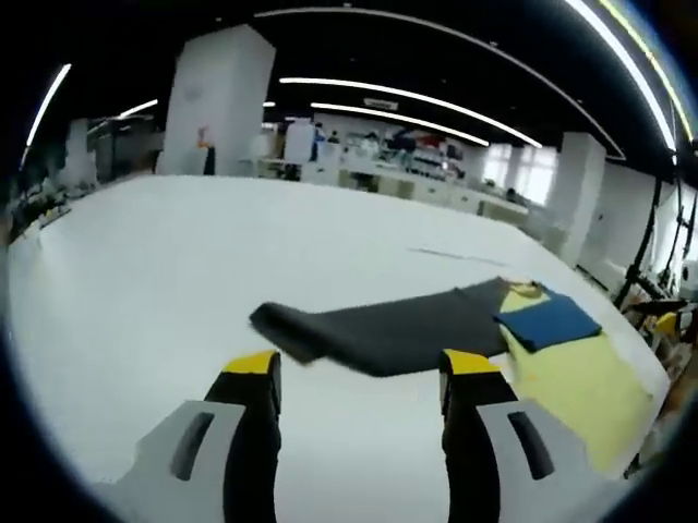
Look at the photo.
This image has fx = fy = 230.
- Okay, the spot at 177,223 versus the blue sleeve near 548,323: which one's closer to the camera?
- Pretty sure it's the blue sleeve near 548,323.
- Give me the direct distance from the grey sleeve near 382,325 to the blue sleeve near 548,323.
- It's about 29.7cm.
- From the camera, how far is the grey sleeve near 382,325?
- Roughly 25.9cm.
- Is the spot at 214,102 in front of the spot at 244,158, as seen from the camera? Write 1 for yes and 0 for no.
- 1
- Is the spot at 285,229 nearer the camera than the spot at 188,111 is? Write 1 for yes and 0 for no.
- 1
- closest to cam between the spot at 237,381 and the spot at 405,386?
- Pretty sure it's the spot at 237,381.
